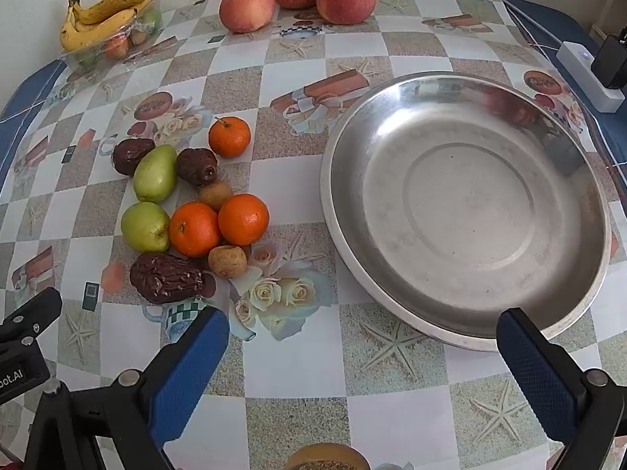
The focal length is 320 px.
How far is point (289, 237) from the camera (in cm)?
22.3
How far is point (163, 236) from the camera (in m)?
0.20
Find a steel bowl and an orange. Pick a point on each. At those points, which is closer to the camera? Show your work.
Steel bowl: pixel (463, 206), depth ≈ 23.7 cm
Orange: pixel (242, 217), depth ≈ 19.6 cm
Comparison: 19.6 < 23.7
Answer: orange
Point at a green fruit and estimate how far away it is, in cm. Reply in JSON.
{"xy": [155, 175], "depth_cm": 20.8}
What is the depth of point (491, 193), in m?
0.24
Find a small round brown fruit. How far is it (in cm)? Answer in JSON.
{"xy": [227, 261], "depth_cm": 19.2}
